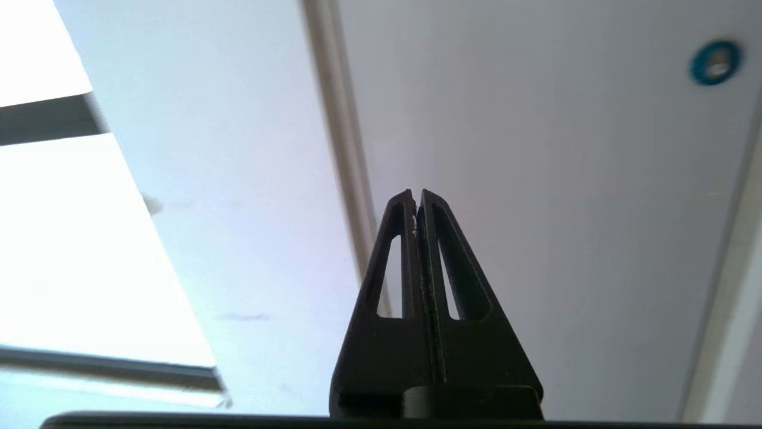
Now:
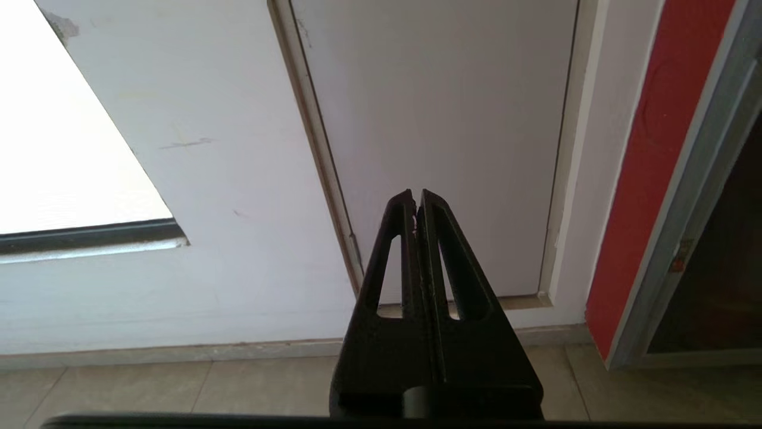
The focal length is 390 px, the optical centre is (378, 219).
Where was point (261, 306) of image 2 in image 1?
out of view
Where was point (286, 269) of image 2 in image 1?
out of view
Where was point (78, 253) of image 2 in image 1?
[125, 388]
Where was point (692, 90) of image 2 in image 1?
out of view
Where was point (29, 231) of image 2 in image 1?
[90, 353]
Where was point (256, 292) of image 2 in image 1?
out of view
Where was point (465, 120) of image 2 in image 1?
[563, 338]
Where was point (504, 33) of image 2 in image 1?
[622, 259]
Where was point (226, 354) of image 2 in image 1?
out of view
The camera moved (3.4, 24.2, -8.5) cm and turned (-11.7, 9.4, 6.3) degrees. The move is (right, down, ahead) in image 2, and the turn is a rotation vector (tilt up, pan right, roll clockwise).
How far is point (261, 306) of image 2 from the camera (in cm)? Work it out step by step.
Match in image 1: out of view, so can't triangulate
Depth by eye ≈ 121.6 cm
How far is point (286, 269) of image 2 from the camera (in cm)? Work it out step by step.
Match in image 1: out of view, so can't triangulate
Depth by eye ≈ 110.1 cm
